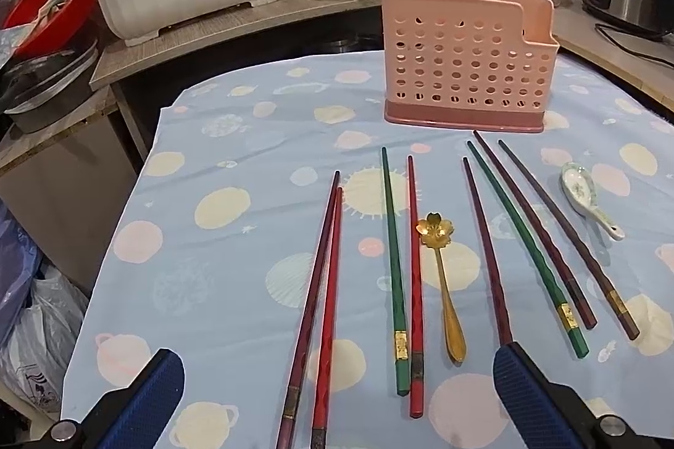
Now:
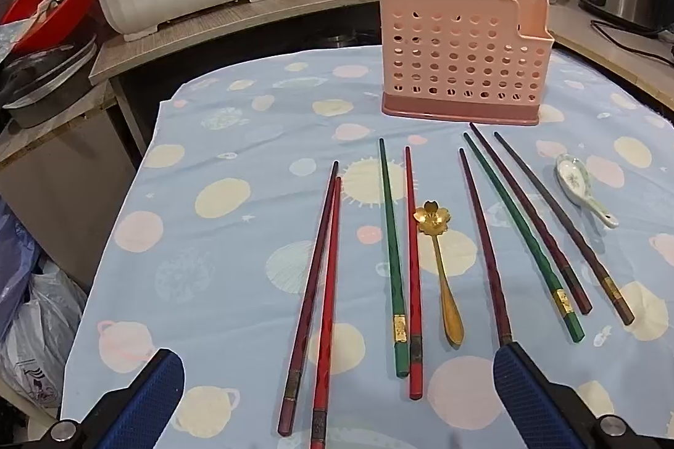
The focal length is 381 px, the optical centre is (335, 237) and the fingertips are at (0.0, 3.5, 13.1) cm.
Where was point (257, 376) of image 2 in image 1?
[256, 393]
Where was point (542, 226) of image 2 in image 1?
[547, 237]
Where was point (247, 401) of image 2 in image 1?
[245, 418]
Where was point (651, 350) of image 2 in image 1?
[656, 365]
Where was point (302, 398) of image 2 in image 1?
[301, 416]
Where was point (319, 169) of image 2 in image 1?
[320, 179]
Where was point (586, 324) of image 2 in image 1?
[590, 339]
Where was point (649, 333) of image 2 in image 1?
[654, 348]
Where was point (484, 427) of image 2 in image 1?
[486, 445]
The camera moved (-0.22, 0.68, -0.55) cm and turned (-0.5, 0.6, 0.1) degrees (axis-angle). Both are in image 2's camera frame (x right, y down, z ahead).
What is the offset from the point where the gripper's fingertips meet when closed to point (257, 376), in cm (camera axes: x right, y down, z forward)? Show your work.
In image 1: (256, 393)
Lens distortion: too large to triangulate
Estimated depth: about 21.6 cm
Right of the camera: about -4.7 cm
Down from the camera: about 8.4 cm
Offset = (right, down, depth) - fingertips = (-4.7, 8.4, 21.6) - (0.0, 3.5, 13.1) = (-4.7, 4.9, 8.5) cm
Between the fingers? no
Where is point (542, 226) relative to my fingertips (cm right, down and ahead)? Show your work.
In image 1: (547, 237)
Lens distortion: too large to triangulate
Estimated depth: about 27.1 cm
Right of the camera: about 16.5 cm
Down from the camera: about -0.9 cm
Offset = (right, down, depth) - fingertips = (16.5, -0.9, 27.1) - (0.0, 3.5, 13.1) = (16.5, -4.4, 14.0) cm
Between the fingers? no
